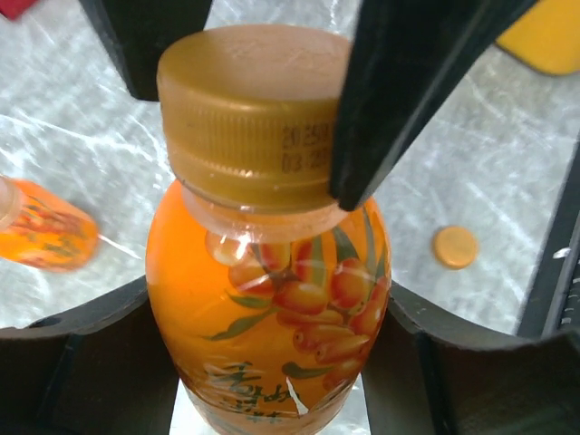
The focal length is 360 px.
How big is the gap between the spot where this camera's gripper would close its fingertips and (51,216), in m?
0.213

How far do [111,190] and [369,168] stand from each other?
358mm

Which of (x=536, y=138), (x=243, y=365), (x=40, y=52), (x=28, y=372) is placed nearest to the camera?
(x=28, y=372)

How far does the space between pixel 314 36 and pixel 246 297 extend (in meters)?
0.050

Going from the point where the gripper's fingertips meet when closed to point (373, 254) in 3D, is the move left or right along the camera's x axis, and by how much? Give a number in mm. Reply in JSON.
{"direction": "right", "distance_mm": 25}

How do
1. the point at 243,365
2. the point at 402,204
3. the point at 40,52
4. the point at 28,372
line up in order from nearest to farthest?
the point at 28,372
the point at 243,365
the point at 402,204
the point at 40,52

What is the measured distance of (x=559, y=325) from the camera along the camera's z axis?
315 mm

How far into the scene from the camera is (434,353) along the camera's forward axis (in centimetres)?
6.4

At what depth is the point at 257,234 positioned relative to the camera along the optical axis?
63mm

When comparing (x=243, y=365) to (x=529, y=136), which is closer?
(x=243, y=365)

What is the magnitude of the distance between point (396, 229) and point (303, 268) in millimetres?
294

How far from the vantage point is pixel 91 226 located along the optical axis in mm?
326

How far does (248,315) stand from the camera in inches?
2.70

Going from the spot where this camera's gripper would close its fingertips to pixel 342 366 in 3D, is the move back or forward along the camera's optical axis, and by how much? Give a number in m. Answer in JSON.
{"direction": "back", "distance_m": 0.065}

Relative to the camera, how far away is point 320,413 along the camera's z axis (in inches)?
3.89

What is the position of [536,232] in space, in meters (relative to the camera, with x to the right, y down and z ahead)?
(0.242, 0.012, 0.343)

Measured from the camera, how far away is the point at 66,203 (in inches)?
12.09

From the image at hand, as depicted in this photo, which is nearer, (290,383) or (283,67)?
(283,67)

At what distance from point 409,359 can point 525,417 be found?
0.032m

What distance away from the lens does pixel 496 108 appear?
1.284ft

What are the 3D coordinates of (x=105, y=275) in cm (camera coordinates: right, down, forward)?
(-17.0, 5.2, 32.6)

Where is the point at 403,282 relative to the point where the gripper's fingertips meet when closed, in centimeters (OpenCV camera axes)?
(11.2, 4.0, 17.7)

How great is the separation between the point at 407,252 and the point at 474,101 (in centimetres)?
19.8

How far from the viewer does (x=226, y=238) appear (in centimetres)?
6.6

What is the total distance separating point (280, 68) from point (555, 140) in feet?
1.435

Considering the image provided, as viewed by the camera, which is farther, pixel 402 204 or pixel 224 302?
pixel 402 204

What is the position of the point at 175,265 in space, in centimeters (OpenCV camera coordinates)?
(-2.3, 0.9, 7.3)
